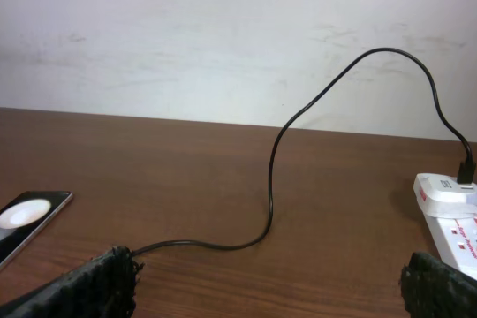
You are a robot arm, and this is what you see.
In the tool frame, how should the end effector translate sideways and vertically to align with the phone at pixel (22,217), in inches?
13 inches left / 6 inches down

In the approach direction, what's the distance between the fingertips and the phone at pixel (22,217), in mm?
About 221 millimetres

